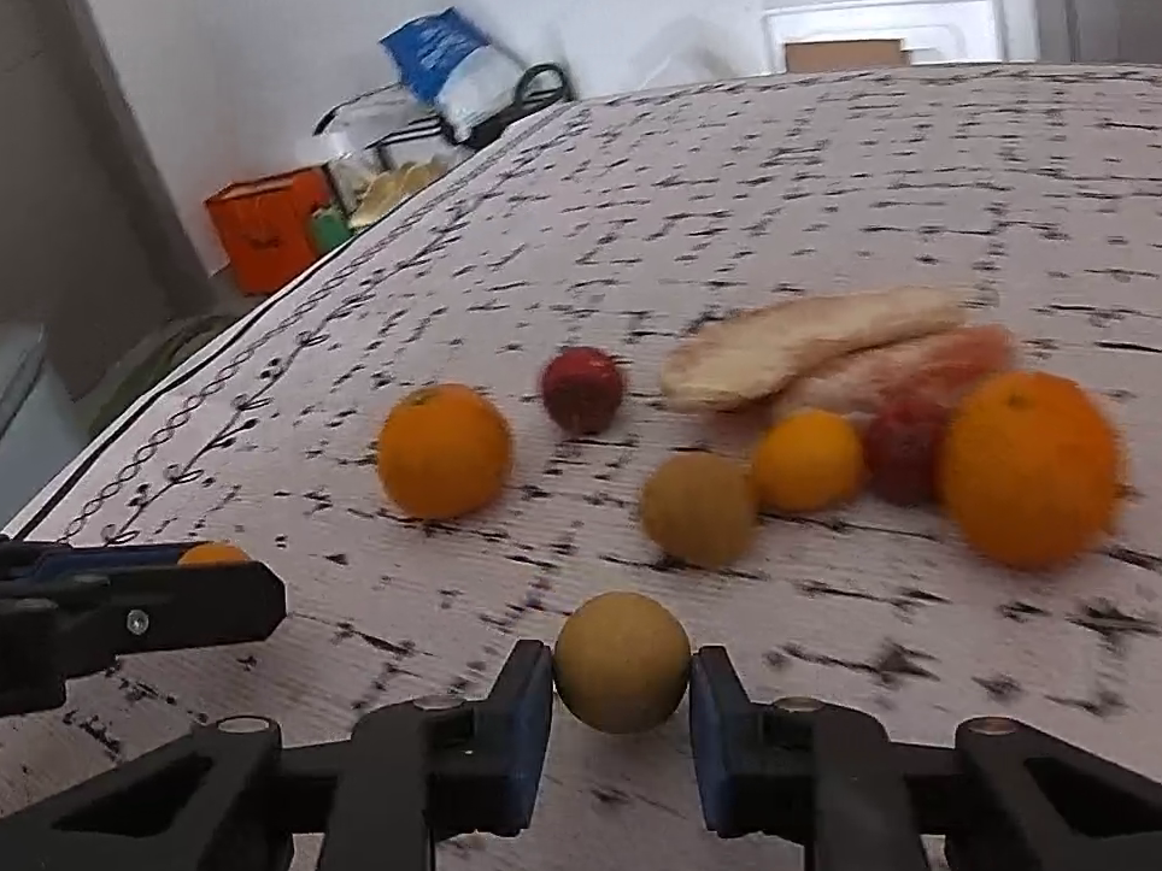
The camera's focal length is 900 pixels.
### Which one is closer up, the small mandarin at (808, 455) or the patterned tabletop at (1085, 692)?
The patterned tabletop.

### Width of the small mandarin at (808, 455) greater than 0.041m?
no

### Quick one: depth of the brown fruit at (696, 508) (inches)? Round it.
8in from the camera.

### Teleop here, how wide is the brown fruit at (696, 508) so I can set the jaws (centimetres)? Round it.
Something like 3cm.

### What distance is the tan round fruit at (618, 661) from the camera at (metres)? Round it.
About 0.13m from the camera.

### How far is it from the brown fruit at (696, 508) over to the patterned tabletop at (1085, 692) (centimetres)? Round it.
Looks like 9cm.

